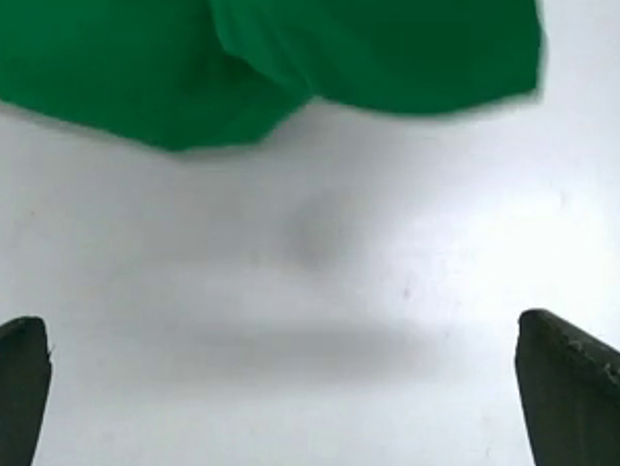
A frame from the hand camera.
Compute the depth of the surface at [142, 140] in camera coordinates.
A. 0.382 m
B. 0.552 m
A.
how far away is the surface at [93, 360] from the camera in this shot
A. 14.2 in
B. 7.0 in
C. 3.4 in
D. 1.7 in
A.
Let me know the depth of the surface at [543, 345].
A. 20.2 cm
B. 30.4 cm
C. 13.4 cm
C.
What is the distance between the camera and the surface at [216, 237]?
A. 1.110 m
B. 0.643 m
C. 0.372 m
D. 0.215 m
C.
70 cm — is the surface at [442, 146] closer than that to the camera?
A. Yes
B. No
A.
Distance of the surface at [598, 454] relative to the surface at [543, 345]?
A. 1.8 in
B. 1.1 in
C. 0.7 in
B.
